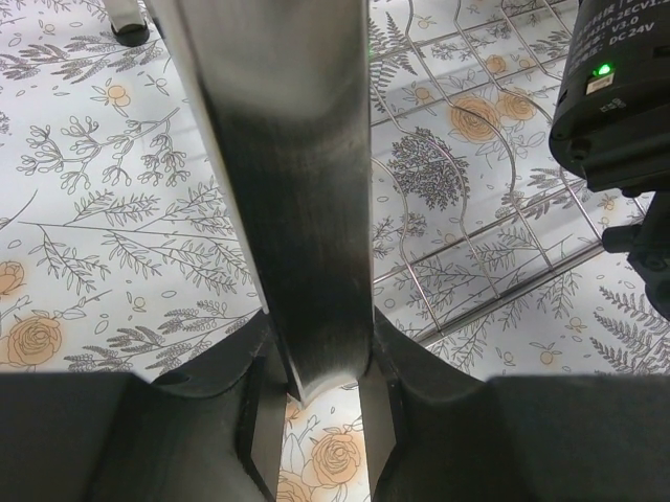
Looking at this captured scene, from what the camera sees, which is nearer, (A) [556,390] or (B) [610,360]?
(A) [556,390]

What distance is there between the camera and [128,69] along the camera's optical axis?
0.902 ft

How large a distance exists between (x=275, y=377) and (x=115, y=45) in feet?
0.924

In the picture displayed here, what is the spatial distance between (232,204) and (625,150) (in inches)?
4.67

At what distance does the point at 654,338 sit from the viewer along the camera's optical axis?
275mm

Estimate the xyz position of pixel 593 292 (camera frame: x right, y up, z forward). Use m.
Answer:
(0.182, -0.026, 0.278)

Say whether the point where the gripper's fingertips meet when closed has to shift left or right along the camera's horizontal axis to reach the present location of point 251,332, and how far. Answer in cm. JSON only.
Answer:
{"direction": "left", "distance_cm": 1.8}

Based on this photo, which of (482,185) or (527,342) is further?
(482,185)

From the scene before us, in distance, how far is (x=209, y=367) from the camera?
81 mm

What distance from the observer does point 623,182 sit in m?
0.128

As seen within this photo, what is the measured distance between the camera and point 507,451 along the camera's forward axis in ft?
0.102

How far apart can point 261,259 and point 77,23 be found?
309 mm

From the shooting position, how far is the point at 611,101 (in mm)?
110

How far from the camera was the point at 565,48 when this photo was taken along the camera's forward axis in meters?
0.340

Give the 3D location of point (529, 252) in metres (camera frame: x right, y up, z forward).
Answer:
(0.139, 0.002, 0.280)

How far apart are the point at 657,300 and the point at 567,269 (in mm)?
148

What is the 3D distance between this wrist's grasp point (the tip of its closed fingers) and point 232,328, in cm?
10.5

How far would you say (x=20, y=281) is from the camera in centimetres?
22.7

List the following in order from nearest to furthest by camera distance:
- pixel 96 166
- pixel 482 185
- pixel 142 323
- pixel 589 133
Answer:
1. pixel 589 133
2. pixel 142 323
3. pixel 96 166
4. pixel 482 185

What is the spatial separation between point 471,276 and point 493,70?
0.172m

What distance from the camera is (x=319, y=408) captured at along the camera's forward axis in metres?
0.232

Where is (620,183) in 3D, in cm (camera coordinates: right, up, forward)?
(9.3, 2.3, 12.9)

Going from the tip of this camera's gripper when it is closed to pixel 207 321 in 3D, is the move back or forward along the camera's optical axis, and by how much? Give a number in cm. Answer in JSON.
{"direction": "forward", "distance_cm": 8.7}

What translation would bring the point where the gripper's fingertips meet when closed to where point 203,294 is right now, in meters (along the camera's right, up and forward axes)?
(-0.071, -0.005, 0.091)

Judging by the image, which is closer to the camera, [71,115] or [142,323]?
[142,323]

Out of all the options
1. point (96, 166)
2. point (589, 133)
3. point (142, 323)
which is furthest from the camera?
point (96, 166)

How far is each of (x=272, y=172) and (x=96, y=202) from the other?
0.228m
